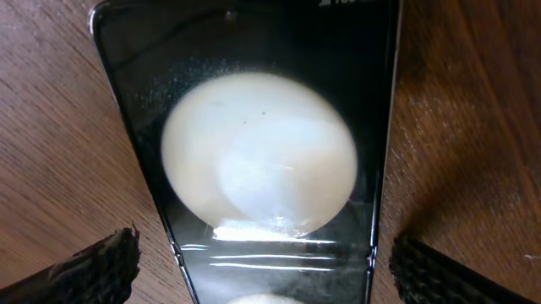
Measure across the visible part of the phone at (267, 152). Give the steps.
Actual size ≈ 7.8 cm
Edges: (135, 152), (385, 152)
Size in the image = 385 − 135 = 250 px
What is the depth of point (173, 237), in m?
0.102
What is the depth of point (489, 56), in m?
0.066
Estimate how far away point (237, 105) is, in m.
0.074
